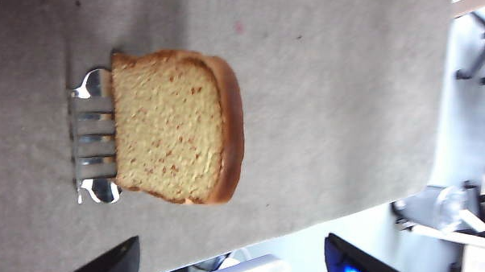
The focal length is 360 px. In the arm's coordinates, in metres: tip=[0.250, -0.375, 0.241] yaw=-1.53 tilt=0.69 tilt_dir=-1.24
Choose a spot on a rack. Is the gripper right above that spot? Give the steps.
Rack: at (95, 143)
Going straight down, the gripper lands at: (65, 169)
Gap right in the image: about 0.025 m
Gap up in the image: about 0.021 m
Image right, in the arm's axes = (cos(yaw), sin(yaw)) = (cos(-1.53), sin(-1.53)) = (0.041, -0.999)
Image up, in the arm's axes = (-sin(yaw), cos(yaw)) = (0.999, 0.041)
Move = gap right * image right + gap up * image up = 0.025 * (0.041, -0.999) + 0.021 * (0.999, 0.041) = (0.022, -0.024) m
Goal = tip + move = (0.250, -0.375) + (0.022, -0.024) = (0.272, -0.399) m
Length of the move = sqrt(0.022^2 + (-0.024)^2) = 0.033 m
Lined up (within 0.02 m)? 0.033 >= 0.02, so no
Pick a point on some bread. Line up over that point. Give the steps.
Bread: at (170, 123)
Going straight down, the gripper lands at: (65, 169)
Gap right in the image: about 0.052 m
Gap up in the image: about 0.040 m
Image right, in the arm's axes = (cos(yaw), sin(yaw)) = (cos(-1.53), sin(-1.53)) = (0.041, -0.999)
Image up, in the arm's axes = (-sin(yaw), cos(yaw)) = (0.999, 0.041)
Move = gap right * image right + gap up * image up = 0.052 * (0.041, -0.999) + 0.040 * (0.999, 0.041) = (0.042, -0.050) m
Goal = tip + move = (0.250, -0.375) + (0.042, -0.050) = (0.292, -0.425) m
Length of the move = sqrt(0.042^2 + (-0.050)^2) = 0.065 m
Lined up before moving (within 0.02 m)? 0.065 >= 0.02, so no
